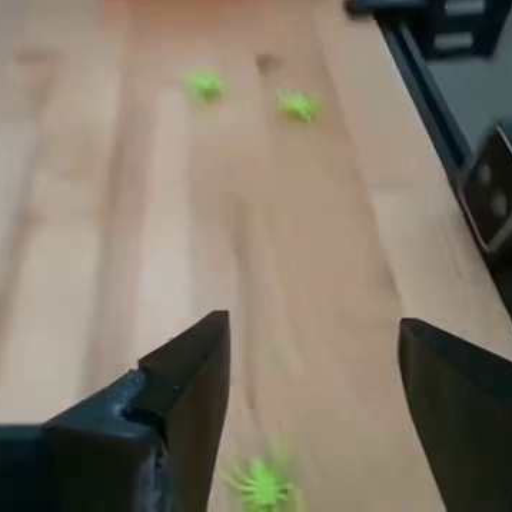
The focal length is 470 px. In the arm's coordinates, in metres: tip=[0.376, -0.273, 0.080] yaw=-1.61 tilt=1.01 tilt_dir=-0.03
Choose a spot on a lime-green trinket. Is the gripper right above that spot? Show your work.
Lime-green trinket: at (262, 485)
Where the gripper would land: (298, 441)
Offset right in the image ≈ -0.013 m
Offset up in the image ≈ -0.017 m
Image right, in the arm's axes = (cos(yaw), sin(yaw)) = (cos(-1.61), sin(-1.61)) = (-0.039, -0.999)
Image up, in the arm's axes = (-sin(yaw), cos(yaw)) = (0.999, -0.039)
Move = offset right × image right + offset up × image up = -0.013 × (-0.039, -0.999) + (-0.017) × (0.999, -0.039) = (-0.016, 0.014) m
New position = tip + move = (0.376, -0.273) + (-0.016, 0.014) = (0.360, -0.259) m
Distance to move = √((-0.016)² + 0.014²) = 0.021 m
Lined up (within 0.02 m)? 0.021 ≥ 0.02, so no
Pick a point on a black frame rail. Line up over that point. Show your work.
Black frame rail: at (436, 128)
Where the gripper would land: (298, 441)
Offset right in the image ≈ 0.088 m
Offset up in the image ≈ 0.179 m
Image right, in the arm's axes = (cos(yaw), sin(yaw)) = (cos(-1.61), sin(-1.61)) = (-0.039, -0.999)
Image up, in the arm's axes = (-sin(yaw), cos(yaw)) = (0.999, -0.039)
Move = offset right × image right + offset up × image up = 0.088 × (-0.039, -0.999) + 0.179 × (0.999, -0.039) = (0.175, -0.095) m
New position = tip + move = (0.376, -0.273) + (0.175, -0.095) = (0.551, -0.368) m
Distance to move = √(0.175² + (-0.095)²) = 0.199 m
Lined up before the move (within 0.02 m)? 0.199 ≥ 0.02, so no
